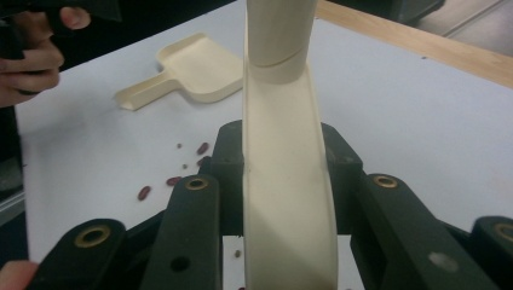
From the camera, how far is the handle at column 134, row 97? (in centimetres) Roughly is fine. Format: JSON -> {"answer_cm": 35}
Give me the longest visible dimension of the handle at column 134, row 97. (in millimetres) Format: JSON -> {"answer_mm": 81}
